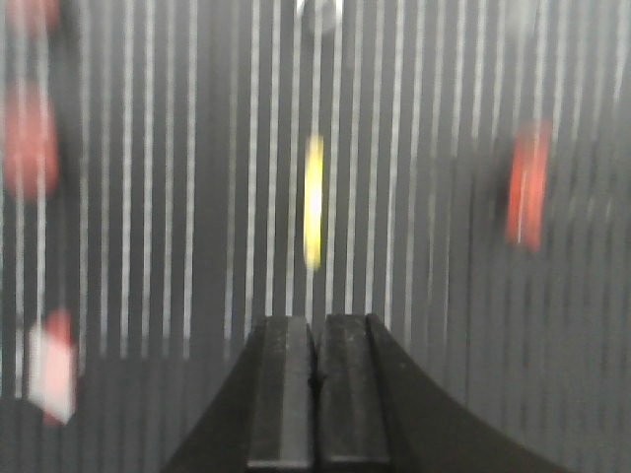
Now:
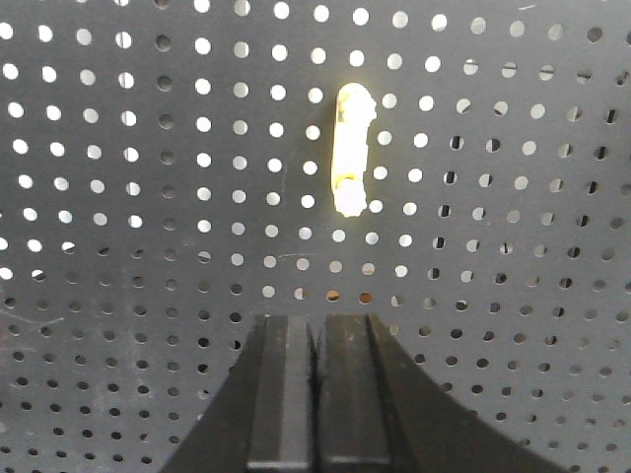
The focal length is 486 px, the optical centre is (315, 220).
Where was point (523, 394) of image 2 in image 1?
[436, 364]
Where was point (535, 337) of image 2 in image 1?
[437, 321]
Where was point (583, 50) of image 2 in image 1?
[429, 148]
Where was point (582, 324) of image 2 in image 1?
[464, 310]
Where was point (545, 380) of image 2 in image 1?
[449, 353]
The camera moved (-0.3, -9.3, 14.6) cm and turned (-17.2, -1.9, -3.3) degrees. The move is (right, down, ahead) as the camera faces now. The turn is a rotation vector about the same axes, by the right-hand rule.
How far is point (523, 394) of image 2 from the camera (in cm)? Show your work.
Same point in image 1: (436, 364)
Lens distortion: small
With the camera's turn undone = (436, 364) rotated by (17.2, 1.9, 3.3) degrees = (444, 222)
Shift in y = 222 - 394 = -172 px
Pixels from centre = 222 - 220 = 2 px
Depth = (focal length * move down - pixels from centre * move ahead) / shift = (486 * (-9.3) - 2 * 14.6) / (-172) = (-4519.8 - 29.2) / (-172) = -4549 / (-172) = 26.4 cm
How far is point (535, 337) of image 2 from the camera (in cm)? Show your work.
Same point in image 1: (437, 321)
Lens distortion: small
With the camera's turn undone = (437, 321) rotated by (17.2, 1.9, 3.3) degrees = (450, 181)
Shift in y = 181 - 337 = -156 px
Pixels from centre = 181 - 220 = -39 px
Depth = (focal length * move down - pixels from centre * move ahead) / shift = (486 * (-9.3) - (-39) * 14.6) / (-156) = (-4519.8 - (-569.4)) / (-156) = -3950.4 / (-156) = 25.3 cm
